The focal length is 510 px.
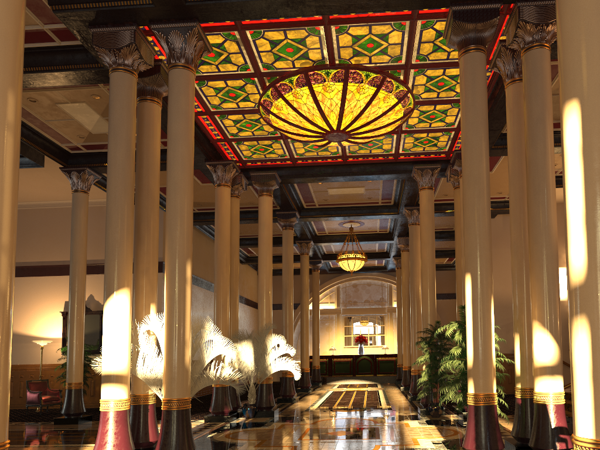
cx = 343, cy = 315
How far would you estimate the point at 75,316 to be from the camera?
11671 mm

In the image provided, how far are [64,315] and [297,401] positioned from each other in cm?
749

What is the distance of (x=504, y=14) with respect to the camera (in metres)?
7.11

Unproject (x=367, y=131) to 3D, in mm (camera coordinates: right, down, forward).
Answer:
(475, -3506, 9695)

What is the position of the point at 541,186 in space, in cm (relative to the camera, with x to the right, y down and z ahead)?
(252, -163, 645)

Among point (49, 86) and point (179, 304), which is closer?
point (179, 304)

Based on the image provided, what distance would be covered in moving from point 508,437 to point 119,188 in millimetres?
7079

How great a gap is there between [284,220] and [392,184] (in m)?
3.57

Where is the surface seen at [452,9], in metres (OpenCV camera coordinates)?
(1.38, -3.94, 6.54)

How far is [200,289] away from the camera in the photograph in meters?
18.8

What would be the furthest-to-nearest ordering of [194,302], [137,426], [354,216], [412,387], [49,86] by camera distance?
[194,302], [354,216], [412,387], [49,86], [137,426]

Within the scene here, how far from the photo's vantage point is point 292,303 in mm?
15779

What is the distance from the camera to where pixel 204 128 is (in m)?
10.5

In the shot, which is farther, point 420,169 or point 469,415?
point 420,169

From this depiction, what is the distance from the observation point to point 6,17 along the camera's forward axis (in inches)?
134

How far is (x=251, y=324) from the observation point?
2665 centimetres

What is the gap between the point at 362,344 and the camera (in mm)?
25666

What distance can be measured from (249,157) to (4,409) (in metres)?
9.93

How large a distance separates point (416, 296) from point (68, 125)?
9948 mm

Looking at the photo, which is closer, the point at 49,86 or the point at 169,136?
the point at 169,136

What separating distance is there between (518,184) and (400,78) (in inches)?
122

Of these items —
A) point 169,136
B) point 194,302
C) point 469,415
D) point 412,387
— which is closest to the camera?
point 469,415

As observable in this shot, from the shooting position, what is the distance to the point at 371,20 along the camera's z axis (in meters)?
7.21
